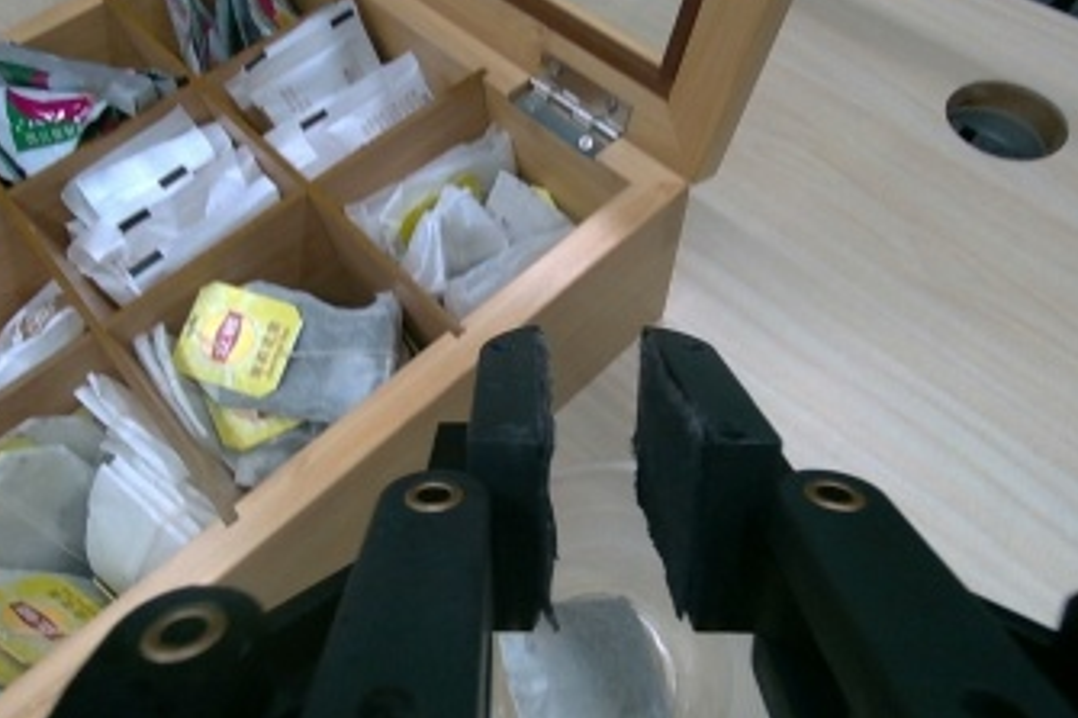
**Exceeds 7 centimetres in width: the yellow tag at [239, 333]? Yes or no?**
No.

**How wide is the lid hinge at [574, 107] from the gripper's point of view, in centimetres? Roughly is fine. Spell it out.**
Two centimetres.

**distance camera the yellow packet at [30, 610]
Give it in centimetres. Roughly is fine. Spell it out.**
Seventeen centimetres.

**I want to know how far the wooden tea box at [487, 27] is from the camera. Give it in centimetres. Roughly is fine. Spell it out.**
Twenty-four centimetres.

